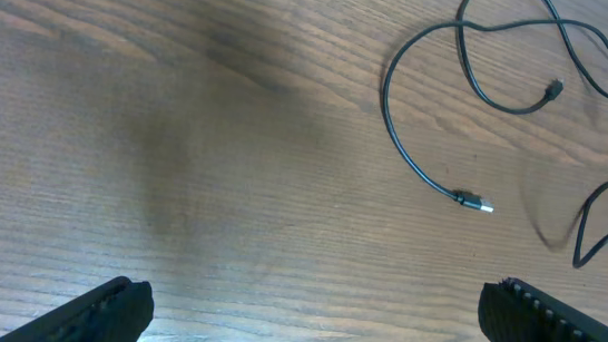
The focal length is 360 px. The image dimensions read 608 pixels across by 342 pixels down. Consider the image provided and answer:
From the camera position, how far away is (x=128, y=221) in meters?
0.238

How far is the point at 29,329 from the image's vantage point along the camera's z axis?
6.7 cm

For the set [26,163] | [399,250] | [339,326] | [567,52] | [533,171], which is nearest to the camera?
[26,163]

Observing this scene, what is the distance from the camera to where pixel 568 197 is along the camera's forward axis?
1.240 feet

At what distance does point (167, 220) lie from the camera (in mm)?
246

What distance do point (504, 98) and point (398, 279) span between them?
22.3cm

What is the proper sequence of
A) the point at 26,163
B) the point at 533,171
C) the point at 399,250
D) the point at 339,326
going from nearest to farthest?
1. the point at 26,163
2. the point at 339,326
3. the point at 399,250
4. the point at 533,171

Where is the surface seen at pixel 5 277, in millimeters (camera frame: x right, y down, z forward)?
(-172, 62, 214)

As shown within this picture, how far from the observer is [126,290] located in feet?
0.299

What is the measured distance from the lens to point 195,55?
0.878 feet

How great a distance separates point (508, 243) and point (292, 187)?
0.735ft

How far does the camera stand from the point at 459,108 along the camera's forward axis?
1.129ft

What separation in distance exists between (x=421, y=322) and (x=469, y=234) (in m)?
0.092

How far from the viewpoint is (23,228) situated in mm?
219

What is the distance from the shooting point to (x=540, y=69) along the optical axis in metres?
0.393

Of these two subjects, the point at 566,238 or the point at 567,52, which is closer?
the point at 566,238

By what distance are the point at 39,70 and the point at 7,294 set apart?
0.446ft

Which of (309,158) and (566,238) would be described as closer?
(309,158)

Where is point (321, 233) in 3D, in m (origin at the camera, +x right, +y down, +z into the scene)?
(0.014, 0.048, 0.280)

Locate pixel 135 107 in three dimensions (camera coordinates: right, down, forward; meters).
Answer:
(-0.114, -0.043, 0.249)

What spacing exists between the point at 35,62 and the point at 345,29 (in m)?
0.228

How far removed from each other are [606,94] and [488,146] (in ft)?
0.709

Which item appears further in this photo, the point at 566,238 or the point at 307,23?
the point at 566,238
